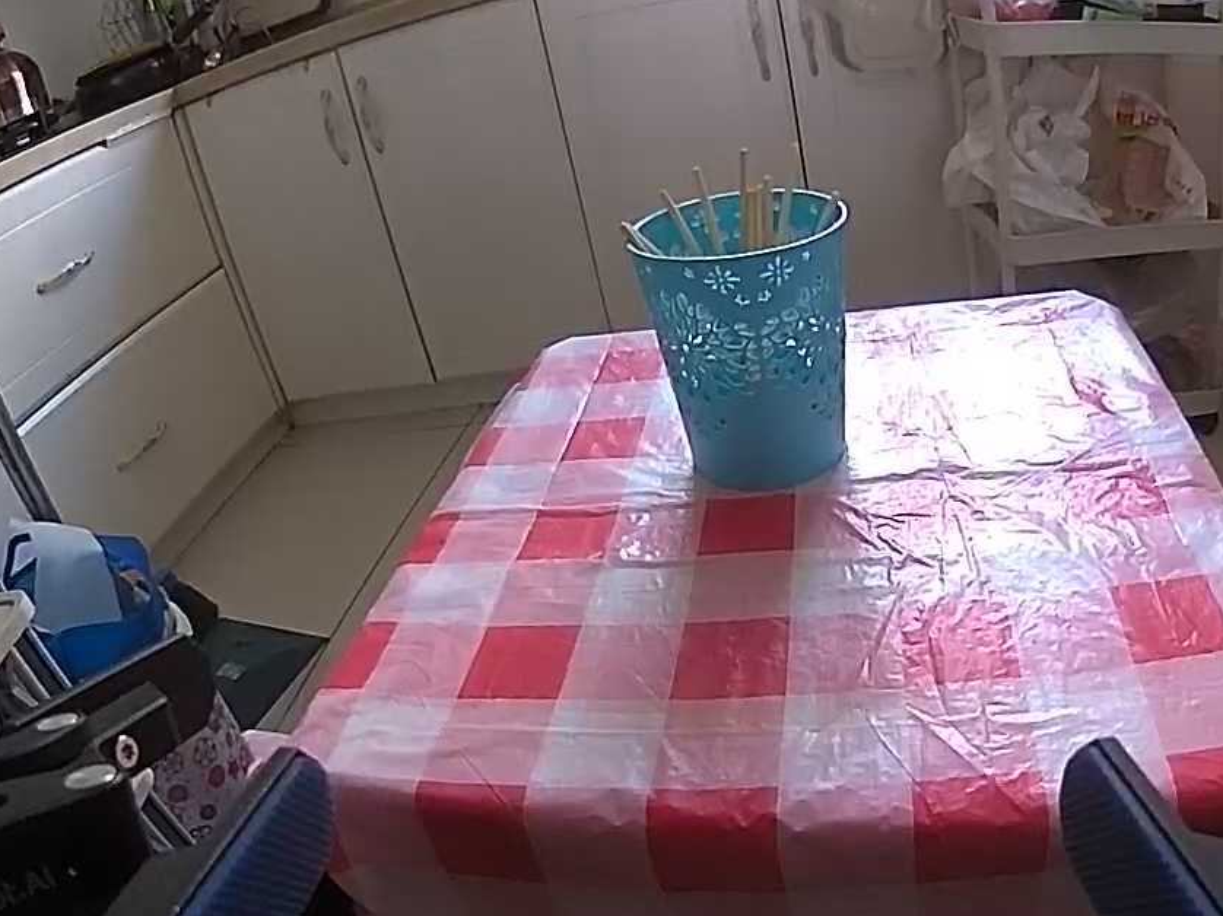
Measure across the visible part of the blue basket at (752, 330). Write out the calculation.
Physical size ≈ 10.8 cm
Edges: (664, 359), (845, 329)
Size in pixels = √((845 - 664)² + (359 - 329)²) = 183 px
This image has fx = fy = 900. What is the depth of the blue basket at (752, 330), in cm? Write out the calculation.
Distance from the camera = focal length × physical size / size in pixels = 900 × 10.8 / 183 = 53.1 cm
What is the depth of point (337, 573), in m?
1.34
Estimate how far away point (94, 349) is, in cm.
123.0
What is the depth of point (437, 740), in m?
0.41
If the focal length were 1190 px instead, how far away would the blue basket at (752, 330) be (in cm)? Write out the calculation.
Distance from the camera = focal length × physical size / size in pixels = 1190 × 10.8 / 183 = 70.2 cm
